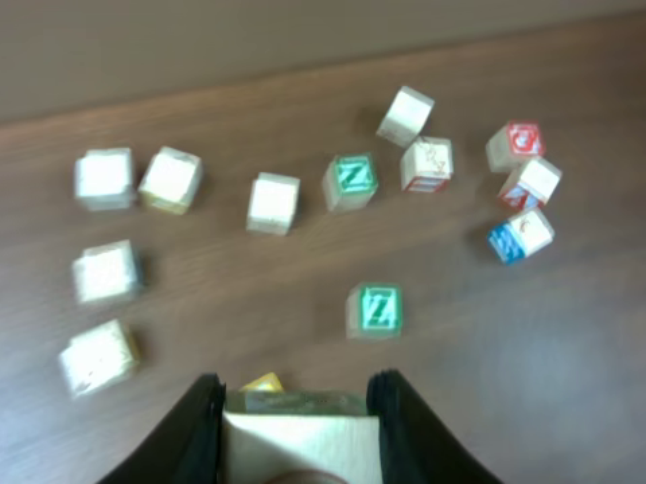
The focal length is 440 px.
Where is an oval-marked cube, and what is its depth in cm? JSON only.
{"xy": [524, 234], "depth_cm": 33.3}
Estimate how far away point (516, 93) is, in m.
0.411
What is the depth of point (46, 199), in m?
0.321
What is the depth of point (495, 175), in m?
0.381
